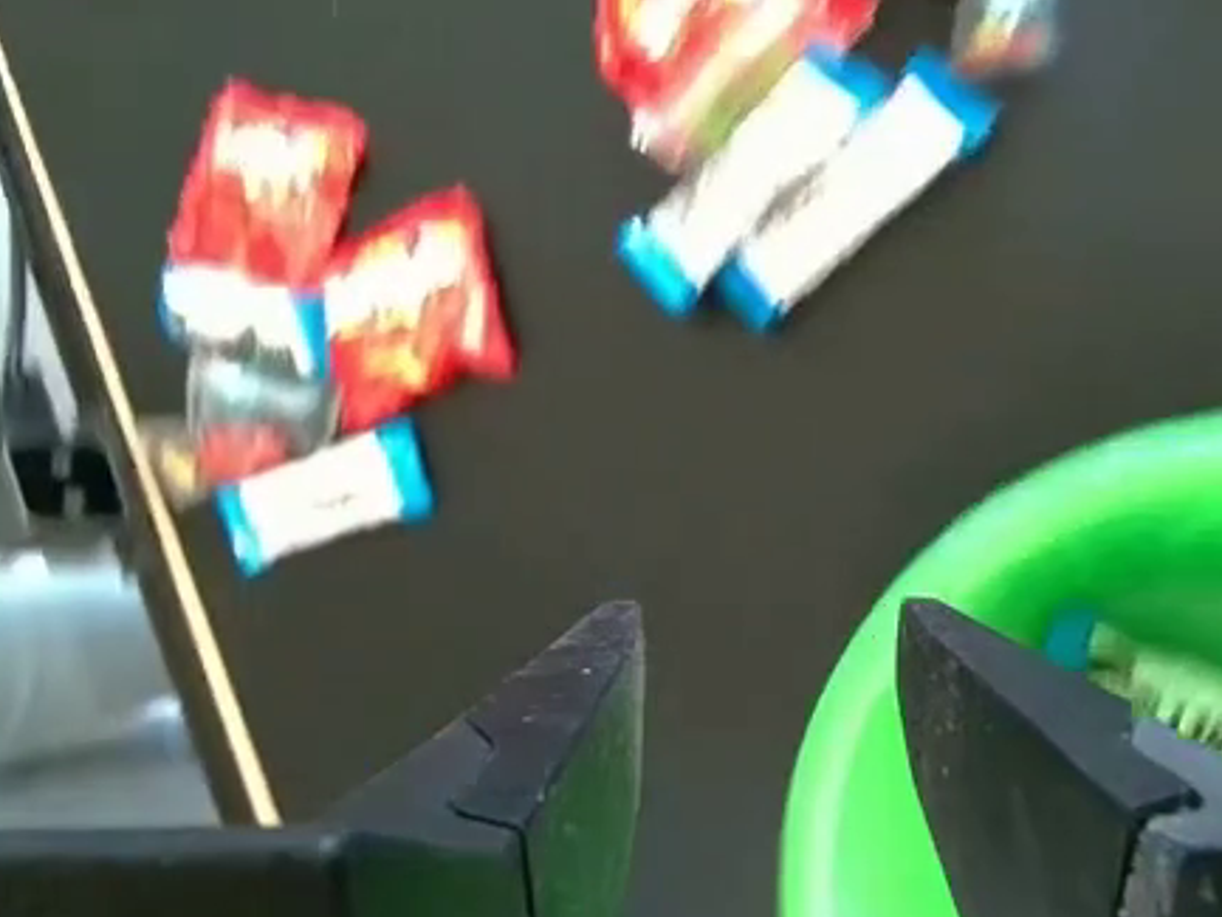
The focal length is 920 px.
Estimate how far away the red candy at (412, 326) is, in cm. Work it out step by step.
Actual span ≈ 6.8 cm
Edges: (386, 222), (429, 394)
Span in the image = √((429 − 386)² + (394 − 222)²) = 177 px
Depth = focal length × actual span ÷ span in the image = 920 × 6.8 ÷ 177 = 35.3 cm
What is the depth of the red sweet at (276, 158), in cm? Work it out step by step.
Actual span ≈ 7.5 cm
Edges: (243, 269), (295, 96)
Span in the image = √((295 − 243)² + (269 − 96)²) = 181 px
Depth = focal length × actual span ÷ span in the image = 920 × 7.5 ÷ 181 = 38.1 cm
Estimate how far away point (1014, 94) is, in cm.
28.1
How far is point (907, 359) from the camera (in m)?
0.29
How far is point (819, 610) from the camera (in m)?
0.31
